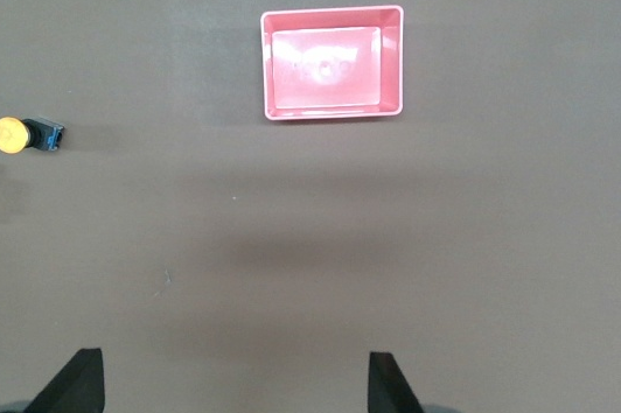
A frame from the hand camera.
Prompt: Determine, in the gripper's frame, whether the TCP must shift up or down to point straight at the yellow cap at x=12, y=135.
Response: Move the gripper up.

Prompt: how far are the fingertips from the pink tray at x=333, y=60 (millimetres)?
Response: roughly 431 mm

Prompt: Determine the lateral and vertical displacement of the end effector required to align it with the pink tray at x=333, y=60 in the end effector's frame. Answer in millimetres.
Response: Move the gripper 87 mm right and 178 mm up.

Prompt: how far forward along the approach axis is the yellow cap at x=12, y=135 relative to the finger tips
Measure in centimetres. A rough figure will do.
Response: 33 cm from the fingertips.

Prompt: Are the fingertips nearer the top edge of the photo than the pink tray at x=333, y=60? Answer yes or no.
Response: No.

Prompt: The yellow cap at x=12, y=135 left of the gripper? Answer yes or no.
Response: Yes

